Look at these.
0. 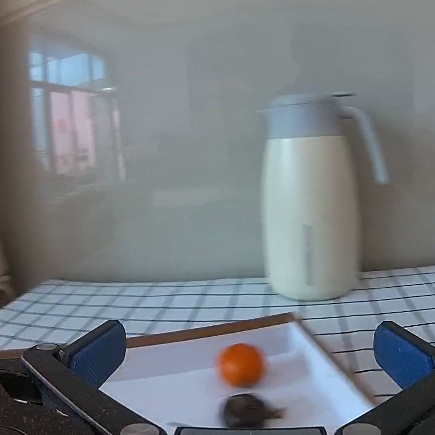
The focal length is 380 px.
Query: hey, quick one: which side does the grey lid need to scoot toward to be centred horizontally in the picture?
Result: left
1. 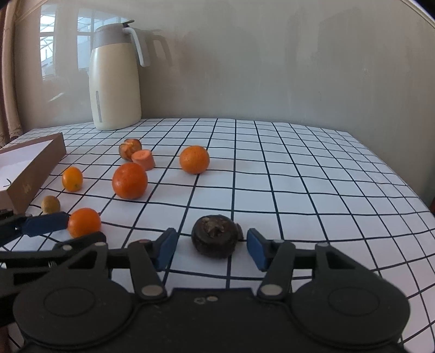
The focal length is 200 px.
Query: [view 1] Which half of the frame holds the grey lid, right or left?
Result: left
